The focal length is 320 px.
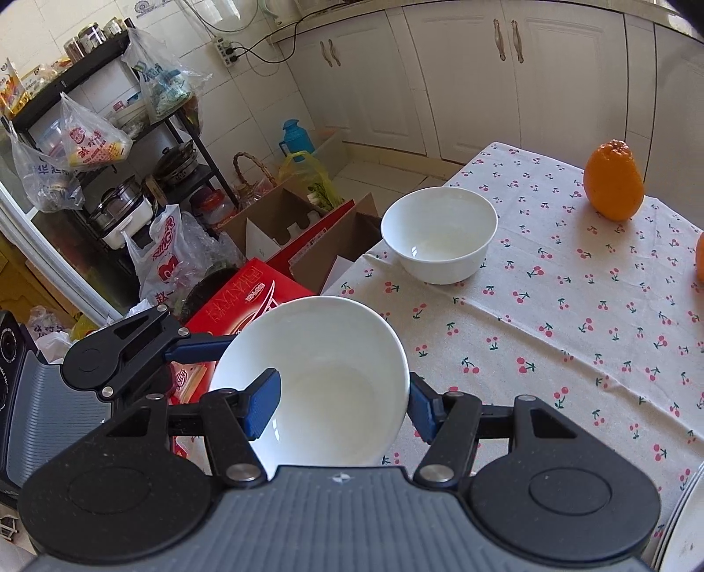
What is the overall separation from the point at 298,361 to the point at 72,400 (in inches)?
5.36

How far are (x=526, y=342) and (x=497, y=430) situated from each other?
194 mm

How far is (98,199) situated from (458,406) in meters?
1.642

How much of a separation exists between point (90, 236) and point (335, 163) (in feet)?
4.057

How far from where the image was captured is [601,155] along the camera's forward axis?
0.244 metres

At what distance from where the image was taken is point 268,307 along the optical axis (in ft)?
1.877

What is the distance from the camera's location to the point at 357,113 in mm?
1412

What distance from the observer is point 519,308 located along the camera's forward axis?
0.874 ft

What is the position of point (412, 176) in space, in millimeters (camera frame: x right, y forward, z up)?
(337, 1429, 586)

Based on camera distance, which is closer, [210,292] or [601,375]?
[601,375]

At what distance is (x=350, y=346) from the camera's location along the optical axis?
0.163 m

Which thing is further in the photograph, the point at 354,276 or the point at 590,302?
the point at 354,276

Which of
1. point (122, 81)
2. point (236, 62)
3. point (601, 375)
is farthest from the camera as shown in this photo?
point (236, 62)

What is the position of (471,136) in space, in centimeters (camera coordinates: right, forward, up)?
(49.1, 105.4, 62.6)

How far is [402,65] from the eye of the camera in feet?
3.290

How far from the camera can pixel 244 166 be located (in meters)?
1.503

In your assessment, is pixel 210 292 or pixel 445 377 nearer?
pixel 445 377

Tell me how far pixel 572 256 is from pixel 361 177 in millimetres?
1422

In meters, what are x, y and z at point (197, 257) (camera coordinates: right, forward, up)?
(-0.492, 1.048, 0.153)

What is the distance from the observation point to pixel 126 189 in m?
0.992

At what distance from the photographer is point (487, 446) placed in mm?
203

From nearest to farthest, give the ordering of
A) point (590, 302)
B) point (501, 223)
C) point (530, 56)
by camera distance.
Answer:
point (590, 302)
point (501, 223)
point (530, 56)

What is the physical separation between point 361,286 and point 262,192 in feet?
3.356
